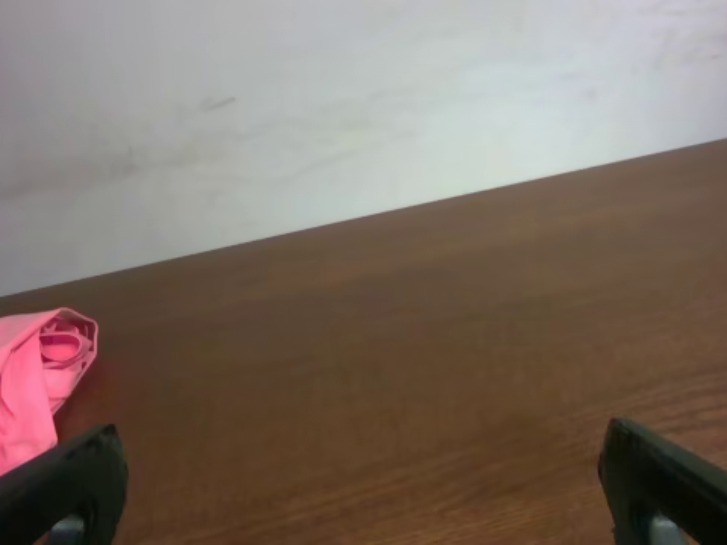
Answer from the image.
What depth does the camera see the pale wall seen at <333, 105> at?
0.564 m from the camera.
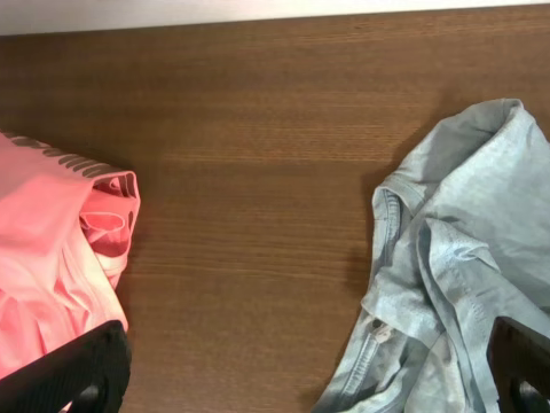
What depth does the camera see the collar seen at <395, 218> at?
0.290 m from the camera.
